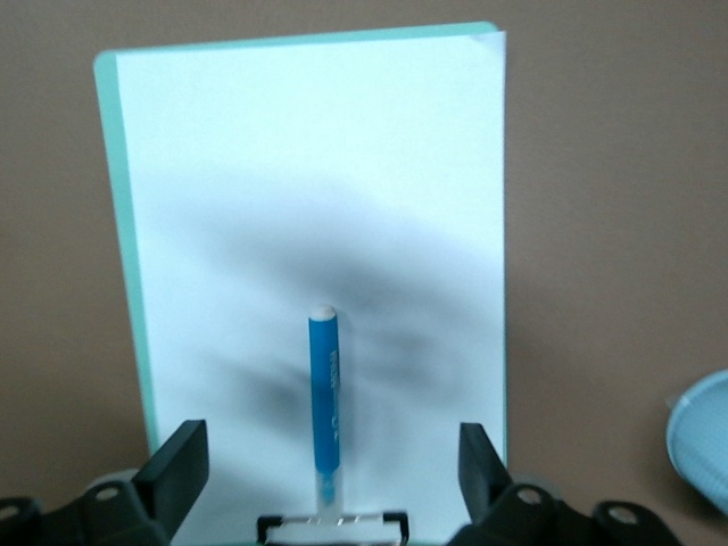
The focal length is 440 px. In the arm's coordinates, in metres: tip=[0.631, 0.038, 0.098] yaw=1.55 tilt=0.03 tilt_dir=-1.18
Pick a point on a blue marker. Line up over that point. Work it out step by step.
Blue marker: at (324, 391)
Spot straight below the gripper: (351, 354)
Gap right in the image ~ -0.015 m
Gap up in the image ~ -0.017 m
Image right, in the arm's axes = (cos(yaw), sin(yaw)) = (cos(1.55), sin(1.55)) = (0.021, 1.000)
Image up, in the arm's axes = (-sin(yaw), cos(yaw)) = (-1.000, 0.021)
Move = gap right * image right + gap up * image up = -0.015 * (0.021, 1.000) + (-0.017) * (-1.000, 0.021) = (0.017, -0.015) m
Target = tip + move = (0.631, 0.038) + (0.017, -0.015) = (0.648, 0.023) m
Length of the move = sqrt(0.017**2 + (-0.015)**2) = 0.023 m
Lined up before moving (within 0.02 m)? 0.023 >= 0.02, so no
